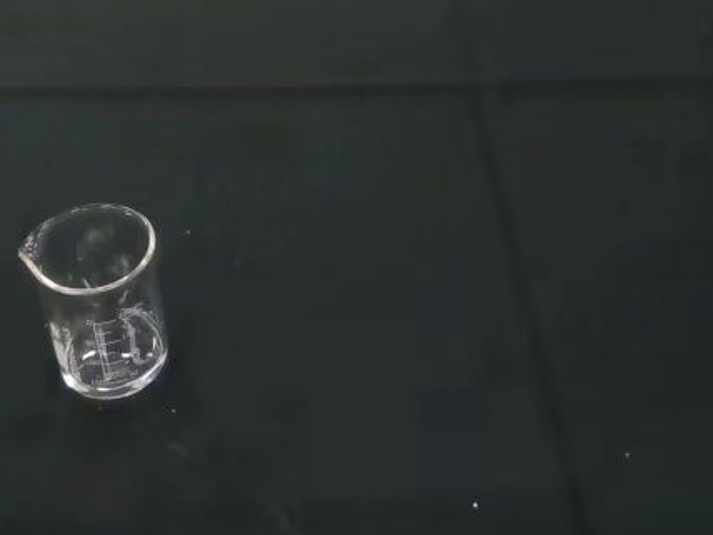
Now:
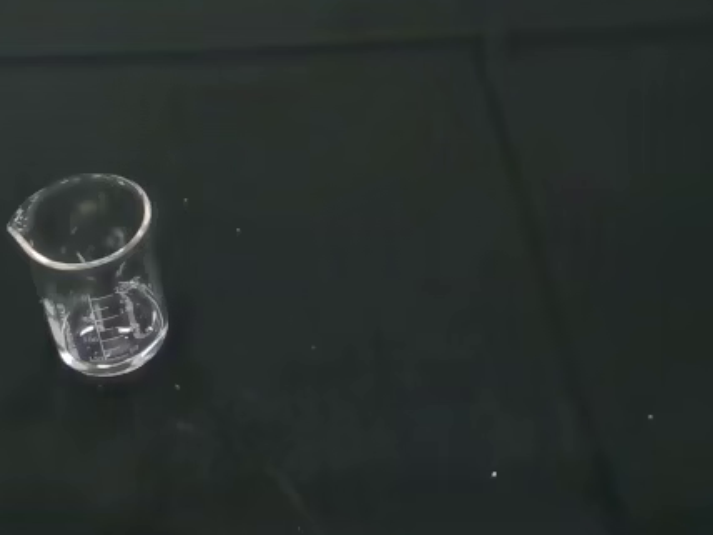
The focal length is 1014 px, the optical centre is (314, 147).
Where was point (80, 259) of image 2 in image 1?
[86, 284]
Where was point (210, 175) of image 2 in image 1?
[213, 209]
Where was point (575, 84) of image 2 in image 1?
[567, 131]
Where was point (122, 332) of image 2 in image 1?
[123, 357]
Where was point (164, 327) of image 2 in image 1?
[163, 353]
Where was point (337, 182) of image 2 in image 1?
[334, 219]
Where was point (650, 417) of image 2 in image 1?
[627, 455]
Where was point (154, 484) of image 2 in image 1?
[148, 504]
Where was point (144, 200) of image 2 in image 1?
[149, 231]
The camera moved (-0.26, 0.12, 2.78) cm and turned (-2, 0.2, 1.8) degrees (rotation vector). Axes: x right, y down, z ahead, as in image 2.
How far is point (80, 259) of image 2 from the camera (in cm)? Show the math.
In image 1: (86, 284)
Lens distortion: small
Corrected for the turn = (86, 284) rotated by (2, -0.2, -1.8) degrees = (87, 255)
Disparity in x = 87 - 80 = 7 px, too small to triangulate
Estimated depth ≈ 55.2 cm
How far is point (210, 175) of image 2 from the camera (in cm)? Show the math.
In image 1: (213, 209)
Lens distortion: small
Corrected for the turn = (213, 209) rotated by (2, -0.2, -1.8) degrees = (211, 177)
Disparity in y = 177 - 175 = 2 px, too small to triangulate
Estimated depth ≈ 68.2 cm
